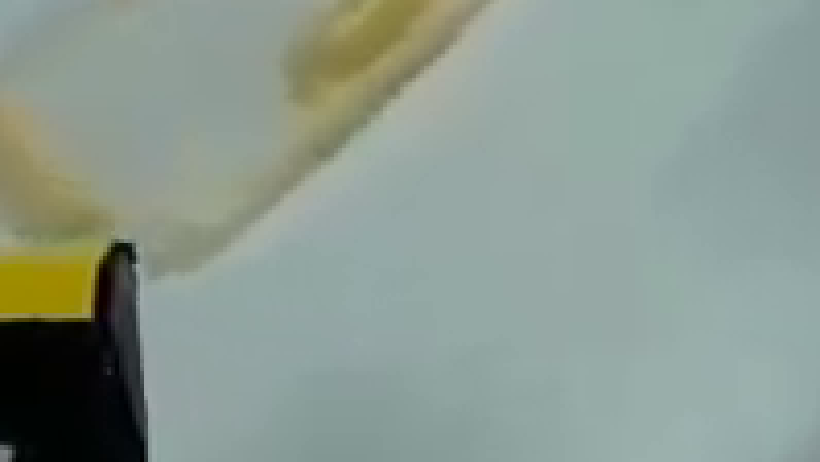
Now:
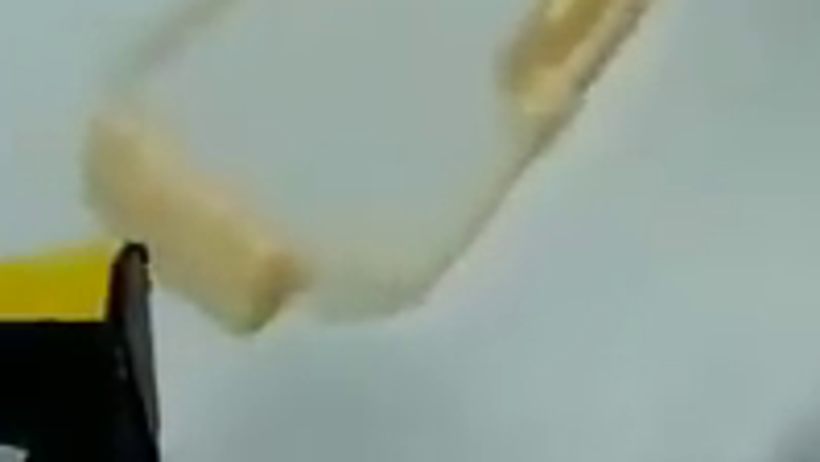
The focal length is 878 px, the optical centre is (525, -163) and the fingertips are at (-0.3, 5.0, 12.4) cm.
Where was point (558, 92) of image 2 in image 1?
[346, 102]
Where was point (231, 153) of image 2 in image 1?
[86, 132]
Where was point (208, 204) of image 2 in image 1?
[63, 172]
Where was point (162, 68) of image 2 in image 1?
[39, 57]
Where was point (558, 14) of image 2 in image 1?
[341, 34]
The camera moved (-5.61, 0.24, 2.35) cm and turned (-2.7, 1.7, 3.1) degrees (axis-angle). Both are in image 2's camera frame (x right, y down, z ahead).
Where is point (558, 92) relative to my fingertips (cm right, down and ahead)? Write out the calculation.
Same point in image 1: (346, 102)
Lens distortion: small
Without the rotation = (346, 102) rotated by (2.7, -1.7, -3.1) degrees = (335, 69)
Parallax in x = 335 - 558 = -223 px
Pixels from centre = 335 - 525 = -190 px
Depth = (focal length * move right - pixels from centre * move ahead) / parallax = (878 * (-5.61) - (-190) * 2.35) / (-223) = (-4925.58 - (-446.5)) / (-223) = -4479.08 / (-223) = 20.1 cm
Right of the camera ~ 0.8 cm
Down from the camera ~ 6.0 cm
From the fingertips = (right, down, depth) - fingertips = (0.8, 6.0, 20.1) - (-0.3, 5.0, 12.4) = (1.1, 1.0, 7.7) cm
Would the fingertips close on that exact spot? no
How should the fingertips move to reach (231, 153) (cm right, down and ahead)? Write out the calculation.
Same point in image 1: (86, 132)
Lens distortion: too large to triangulate
Depth by eye ~ 19.8 cm
Right of the camera ~ -7.3 cm
Down from the camera ~ 7.8 cm
From the fingertips = (right, down, depth) - fingertips = (-7.3, 7.8, 19.8) - (-0.3, 5.0, 12.4) = (-7.0, 2.8, 7.4) cm
Would the fingertips close on that exact spot? no
